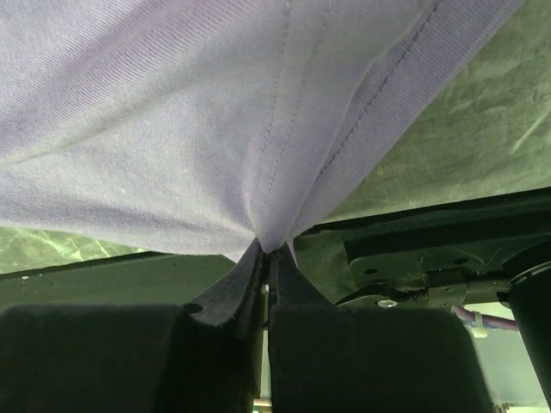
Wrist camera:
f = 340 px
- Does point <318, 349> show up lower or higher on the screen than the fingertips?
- Lower
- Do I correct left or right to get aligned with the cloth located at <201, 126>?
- Left
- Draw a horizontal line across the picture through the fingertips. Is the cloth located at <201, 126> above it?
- Yes
